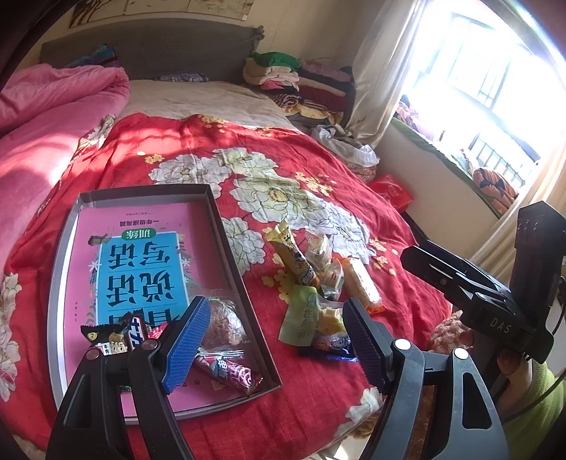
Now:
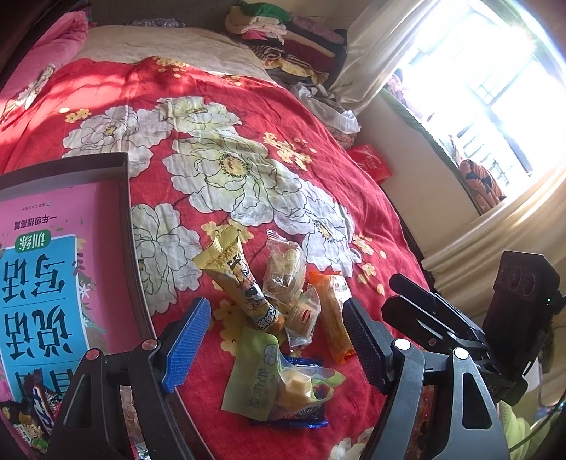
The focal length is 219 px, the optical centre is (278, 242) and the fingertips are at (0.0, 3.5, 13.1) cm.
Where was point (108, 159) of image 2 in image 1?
[196, 188]
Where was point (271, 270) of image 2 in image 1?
[309, 249]
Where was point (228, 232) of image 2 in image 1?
[282, 224]
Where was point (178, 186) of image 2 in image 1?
[243, 207]
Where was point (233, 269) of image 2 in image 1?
[287, 241]
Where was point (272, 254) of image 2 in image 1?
[309, 241]
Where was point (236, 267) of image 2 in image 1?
[289, 240]
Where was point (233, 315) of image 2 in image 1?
[286, 278]
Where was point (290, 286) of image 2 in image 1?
[322, 255]
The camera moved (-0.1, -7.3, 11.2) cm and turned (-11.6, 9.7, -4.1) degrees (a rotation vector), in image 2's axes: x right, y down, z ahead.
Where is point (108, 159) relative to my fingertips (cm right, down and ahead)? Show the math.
In image 1: (196, 188)
Lens distortion: too large to triangulate
Depth by eye ≈ 15.9 cm
Right of the camera ≈ -17.2 cm
Down from the camera ≈ -8.4 cm
Offset = (right, down, depth) - fingertips = (-17.2, -8.4, 15.9) - (0.0, 3.5, 13.1) = (-17.2, -11.9, 2.8) cm
Between the fingers? no
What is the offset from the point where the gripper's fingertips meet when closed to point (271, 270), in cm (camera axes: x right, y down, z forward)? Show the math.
In image 1: (309, 249)
Lens distortion: small
With the camera's turn undone = (309, 249) rotated by (11.6, -9.7, 4.1) degrees = (273, 205)
Shift in y = 205 - 270 = -65 px
Pixels from centre = 205 - 242 = -37 px
Depth = (focal length * move down - pixels from centre * move ahead) / shift = (219 * (-7.3) - (-37) * 11.2) / (-65) = (-1598.7 - (-414.4)) / (-65) = -1184.3 / (-65) = 18.2 cm
Right of the camera = (x - centre x) * depth / focal length = (271 - 278) * 18.2 / 219 = -0.6 cm
Down from the camera = (y - centre y) * depth / focal length = (270 - 242) * 18.2 / 219 = 2.3 cm
Offset = (right, down, depth) - fingertips = (-0.6, 2.3, 18.2) - (0.0, 3.5, 13.1) = (-0.6, -1.2, 5.1) cm
Between the fingers? no
